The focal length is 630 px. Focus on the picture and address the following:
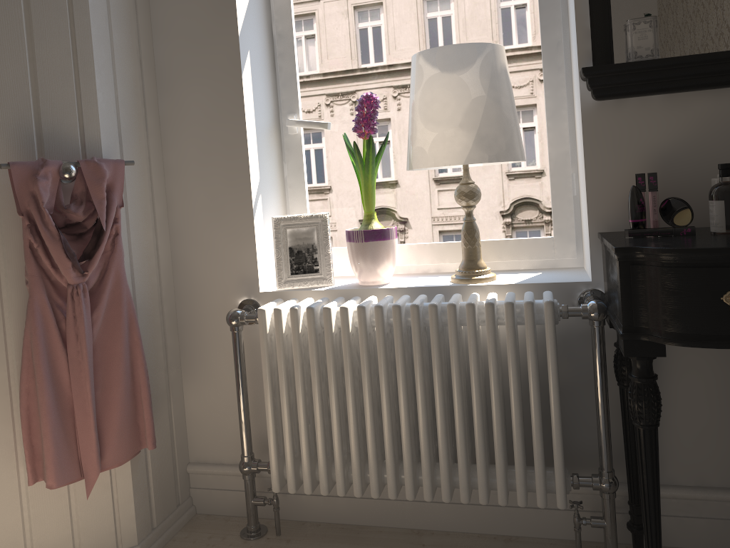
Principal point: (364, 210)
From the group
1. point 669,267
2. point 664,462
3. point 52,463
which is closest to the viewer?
point 669,267

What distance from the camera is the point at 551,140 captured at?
189 cm

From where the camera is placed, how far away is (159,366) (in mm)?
1874

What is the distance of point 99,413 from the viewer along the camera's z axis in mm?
1652

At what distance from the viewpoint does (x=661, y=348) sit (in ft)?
4.25

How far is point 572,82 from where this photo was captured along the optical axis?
74.4 inches

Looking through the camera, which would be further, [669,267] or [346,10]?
[346,10]

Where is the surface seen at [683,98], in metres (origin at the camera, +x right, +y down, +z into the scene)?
(0.80, -0.28, 1.57)

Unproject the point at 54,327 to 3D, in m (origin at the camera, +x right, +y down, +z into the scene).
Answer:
(-0.77, 0.29, 1.57)

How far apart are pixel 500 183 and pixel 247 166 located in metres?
0.77

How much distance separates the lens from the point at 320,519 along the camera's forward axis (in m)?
1.87

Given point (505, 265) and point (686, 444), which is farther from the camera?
point (505, 265)

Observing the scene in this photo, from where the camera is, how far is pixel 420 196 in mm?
2015

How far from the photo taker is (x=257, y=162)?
1945mm

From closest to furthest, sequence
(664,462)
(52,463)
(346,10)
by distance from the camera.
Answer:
(52,463) → (664,462) → (346,10)

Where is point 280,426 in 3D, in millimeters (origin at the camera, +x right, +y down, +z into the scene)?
(-239, 609, 1777)

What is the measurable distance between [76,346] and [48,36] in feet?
2.62

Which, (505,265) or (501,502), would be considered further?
(505,265)

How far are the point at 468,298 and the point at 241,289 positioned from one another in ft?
2.31

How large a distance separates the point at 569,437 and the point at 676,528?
1.10 feet

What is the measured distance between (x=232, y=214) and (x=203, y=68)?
17.8 inches

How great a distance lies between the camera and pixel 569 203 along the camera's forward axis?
189 cm

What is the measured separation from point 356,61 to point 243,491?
1.40 meters
